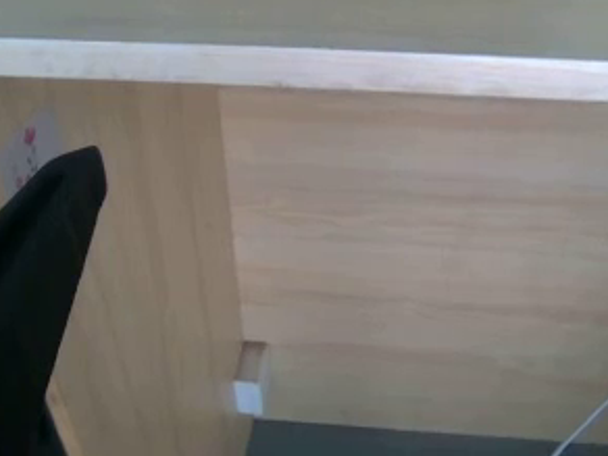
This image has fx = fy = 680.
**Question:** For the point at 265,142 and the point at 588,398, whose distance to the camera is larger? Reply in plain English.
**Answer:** The point at 588,398, by depth.

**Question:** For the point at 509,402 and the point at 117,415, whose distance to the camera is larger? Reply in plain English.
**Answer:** The point at 509,402, by depth.

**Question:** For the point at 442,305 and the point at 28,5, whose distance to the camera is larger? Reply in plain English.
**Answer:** The point at 442,305, by depth.

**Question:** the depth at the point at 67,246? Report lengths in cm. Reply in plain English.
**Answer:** Approximately 11.3 cm.

